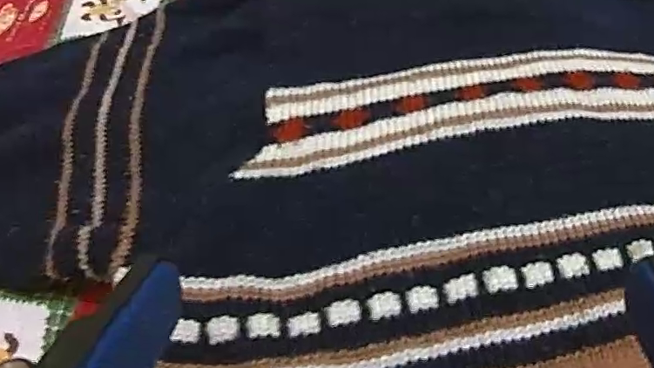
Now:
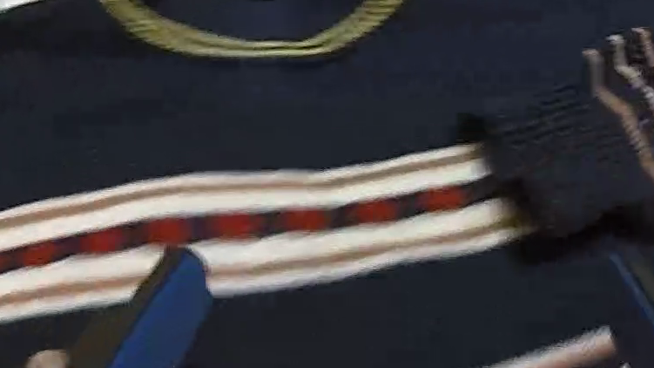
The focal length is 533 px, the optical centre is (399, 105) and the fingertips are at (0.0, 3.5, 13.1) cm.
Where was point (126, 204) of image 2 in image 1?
[539, 63]
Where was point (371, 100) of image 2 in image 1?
out of view
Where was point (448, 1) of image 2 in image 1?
out of view
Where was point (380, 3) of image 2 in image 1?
out of view
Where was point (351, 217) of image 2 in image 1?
out of view
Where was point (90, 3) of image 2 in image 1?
out of view
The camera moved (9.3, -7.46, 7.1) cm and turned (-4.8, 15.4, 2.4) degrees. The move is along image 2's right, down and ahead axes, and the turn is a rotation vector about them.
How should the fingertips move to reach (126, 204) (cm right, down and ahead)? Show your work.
Same point in image 1: (539, 63)
Lens distortion: too large to triangulate
Depth by eye ~ 16.8 cm
Right of the camera ~ -9.6 cm
Down from the camera ~ 3.5 cm
From the fingertips = (right, down, depth) - fingertips = (-9.6, 3.5, 16.8) - (0.0, 3.5, 13.1) = (-9.6, 0.0, 3.7) cm
Would the fingertips close on that exact spot? no
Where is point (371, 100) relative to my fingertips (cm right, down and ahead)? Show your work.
Same point in image 1: out of view, so can't triangulate
Depth by eye ~ 21.5 cm
Right of the camera = (x - centre x) * depth / focal length = (371 - 399) * 21.5 / 533 = -1.1 cm
Down from the camera = (y - centre y) * depth / focal length = (100 - 105) * 21.5 / 533 = -0.2 cm
From the fingertips = (right, down, depth) - fingertips = (-1.1, -0.2, 21.5) - (0.0, 3.5, 13.1) = (-1.1, -3.7, 8.4) cm
Would the fingertips close on that exact spot? no
